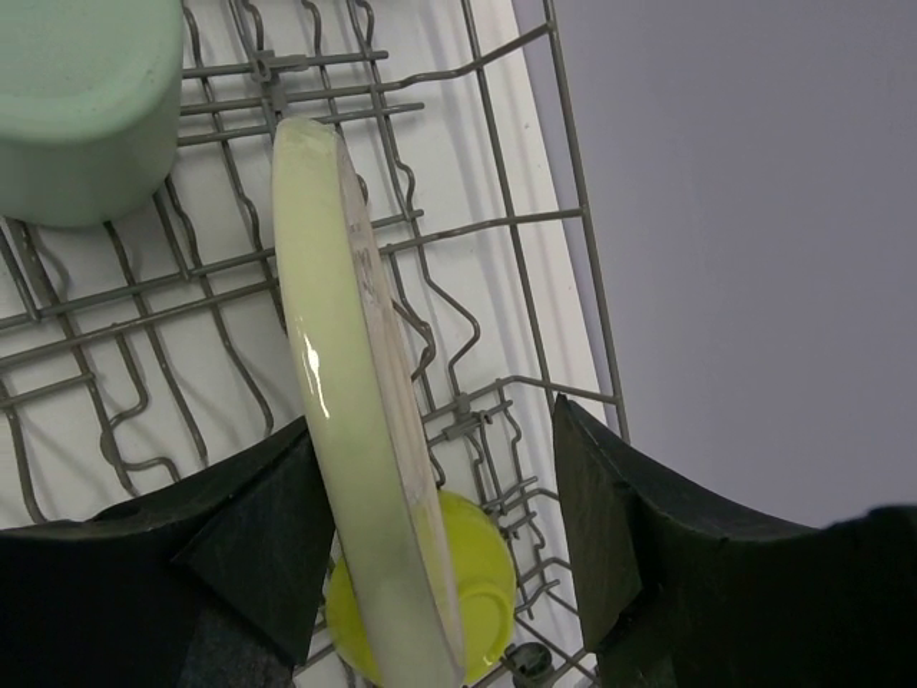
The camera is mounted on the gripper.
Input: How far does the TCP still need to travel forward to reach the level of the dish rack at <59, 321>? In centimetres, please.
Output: 7.5 centimetres.
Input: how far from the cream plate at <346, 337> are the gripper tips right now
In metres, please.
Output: 0.055 metres.
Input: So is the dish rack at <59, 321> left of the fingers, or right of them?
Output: Left.
